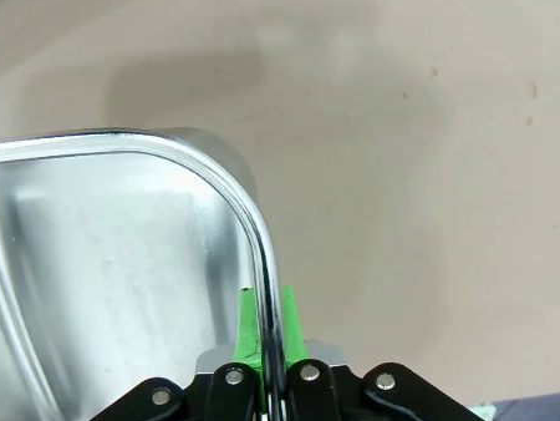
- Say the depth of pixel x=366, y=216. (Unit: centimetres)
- Depth: 32.6 centimetres.
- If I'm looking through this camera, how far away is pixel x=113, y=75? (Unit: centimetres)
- The camera is 29.7 centimetres from pixel x=113, y=75.
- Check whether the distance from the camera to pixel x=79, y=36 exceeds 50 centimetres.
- no
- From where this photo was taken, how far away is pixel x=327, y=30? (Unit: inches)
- That's 11.1 inches.
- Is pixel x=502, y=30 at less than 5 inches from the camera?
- no
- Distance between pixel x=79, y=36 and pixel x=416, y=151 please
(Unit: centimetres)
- It's about 25.6 centimetres.
